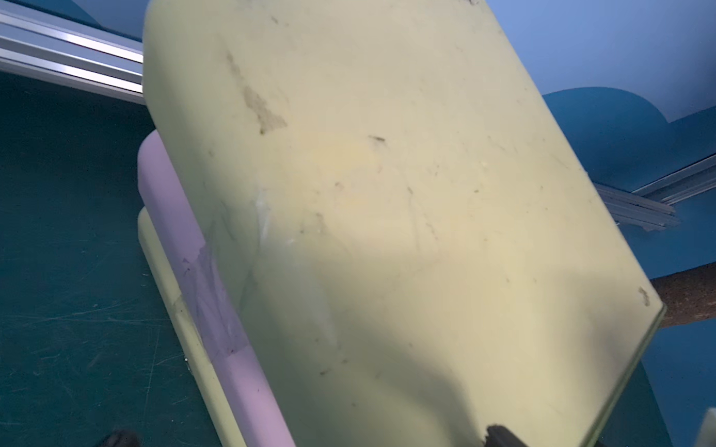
Q: Could you tell me how far apart the spot at pixel (322, 307) and the spot at pixel (98, 370) really are?
A: 0.235 m.
Q: Estimate how far from the lens the spot at pixel (271, 143) is.
A: 0.101 m.
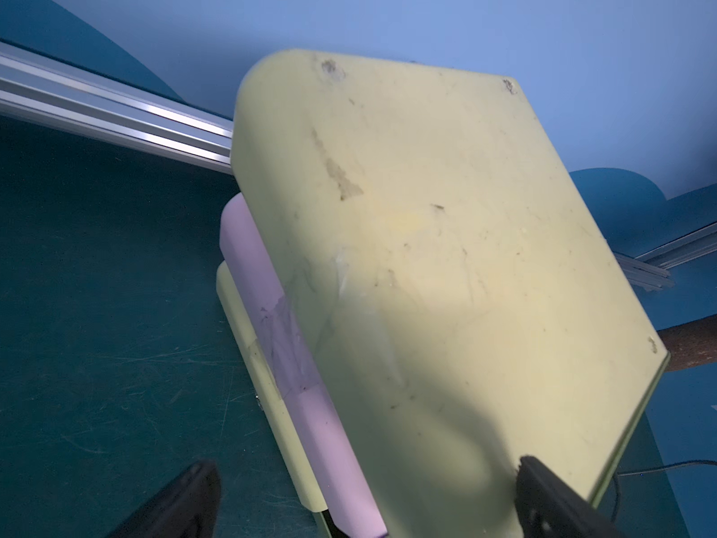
Q: Could you tell me how far apart the spot at pixel (530, 382) and the spot at pixel (68, 232) really are?
A: 0.352 m.
Q: Estimate how far from the lens the spot at pixel (455, 254) is.
A: 0.118 m.
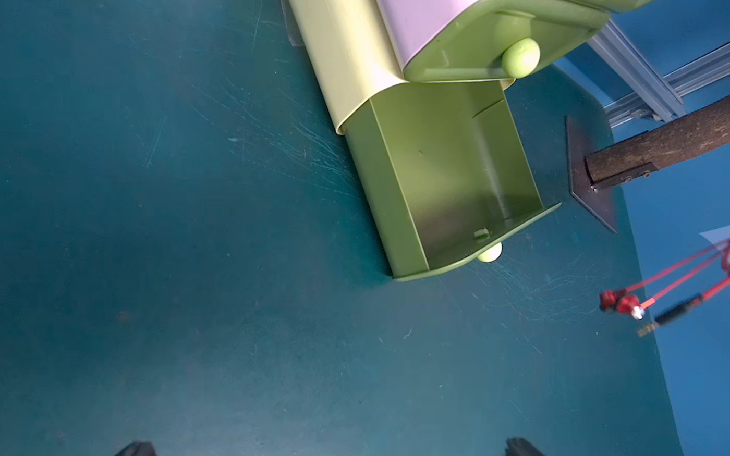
Q: Could you tell me how far apart the spot at pixel (427, 164) and the spot at pixel (391, 302) really are?
A: 0.132 m.
Q: Estimate how far from the lens the spot at pixel (236, 397) is.
A: 0.195 m.
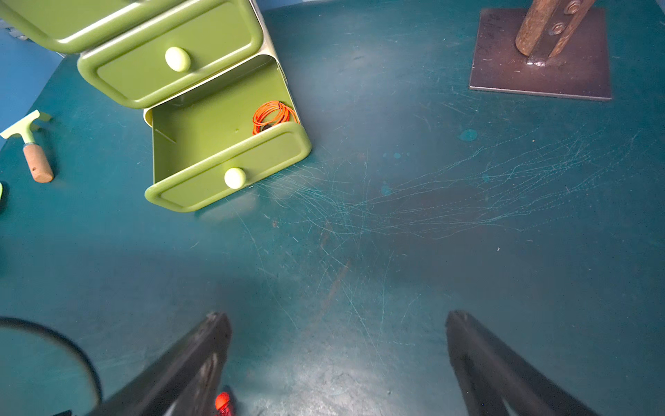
Q: Could you tell me how far apart the spot at pixel (263, 272) and the spot at pixel (306, 164) really are?
A: 0.141 m.
Q: Estimate how far from the lens the spot at pixel (270, 101) is.
A: 0.362 m.
